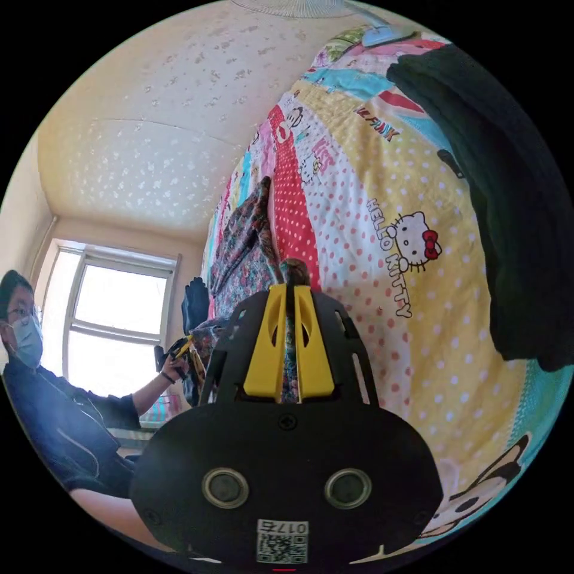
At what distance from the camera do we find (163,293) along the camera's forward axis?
1.62 meters

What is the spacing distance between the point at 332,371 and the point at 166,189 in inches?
68.75

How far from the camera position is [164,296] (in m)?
1.58

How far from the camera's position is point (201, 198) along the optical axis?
1.25m

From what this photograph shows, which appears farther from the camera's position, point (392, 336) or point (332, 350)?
point (392, 336)

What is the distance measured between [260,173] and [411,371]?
0.75m

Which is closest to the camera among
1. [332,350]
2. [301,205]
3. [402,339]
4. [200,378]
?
[332,350]

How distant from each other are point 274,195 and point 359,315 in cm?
37.0

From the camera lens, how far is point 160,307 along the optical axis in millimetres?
1568

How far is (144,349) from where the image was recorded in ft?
4.33

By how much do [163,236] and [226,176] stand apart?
3.628 feet

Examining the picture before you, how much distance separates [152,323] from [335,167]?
2.08 metres

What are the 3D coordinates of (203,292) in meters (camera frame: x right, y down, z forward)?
(-0.554, 0.000, 1.011)

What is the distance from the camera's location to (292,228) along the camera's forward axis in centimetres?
30.2

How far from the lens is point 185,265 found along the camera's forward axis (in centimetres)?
166.7

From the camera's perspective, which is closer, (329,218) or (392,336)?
(392,336)

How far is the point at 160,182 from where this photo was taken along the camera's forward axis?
0.98 metres

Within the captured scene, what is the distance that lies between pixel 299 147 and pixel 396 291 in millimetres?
416

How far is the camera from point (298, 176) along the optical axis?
0.31 metres

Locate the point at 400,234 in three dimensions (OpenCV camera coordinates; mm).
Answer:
(111, -58, 138)

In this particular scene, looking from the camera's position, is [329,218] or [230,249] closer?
[329,218]

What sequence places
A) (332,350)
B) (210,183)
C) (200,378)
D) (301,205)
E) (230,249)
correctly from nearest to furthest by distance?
(332,350), (301,205), (230,249), (200,378), (210,183)

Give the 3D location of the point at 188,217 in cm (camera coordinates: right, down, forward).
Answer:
(-102.7, -76.6, 144.3)
